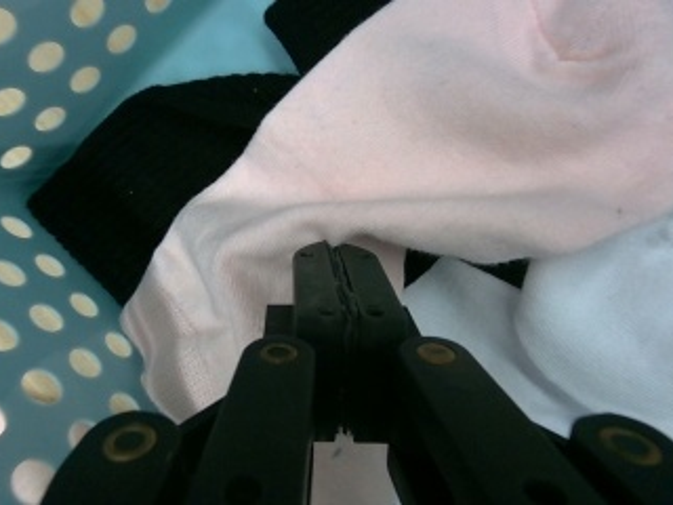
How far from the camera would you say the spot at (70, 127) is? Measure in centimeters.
12.7
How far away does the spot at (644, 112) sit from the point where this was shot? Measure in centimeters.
9.8
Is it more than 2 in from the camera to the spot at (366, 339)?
yes
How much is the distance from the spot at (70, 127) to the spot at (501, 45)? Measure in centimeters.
11.8
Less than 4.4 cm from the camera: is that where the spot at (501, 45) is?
no
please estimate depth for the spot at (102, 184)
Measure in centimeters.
13.2
